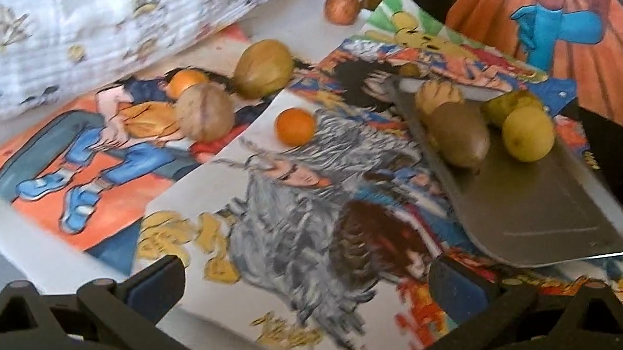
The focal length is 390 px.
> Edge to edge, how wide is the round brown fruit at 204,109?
4.4 cm
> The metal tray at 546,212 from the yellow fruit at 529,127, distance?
8.9 cm
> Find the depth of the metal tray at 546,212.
28.3 cm
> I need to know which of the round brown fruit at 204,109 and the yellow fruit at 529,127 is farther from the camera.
the yellow fruit
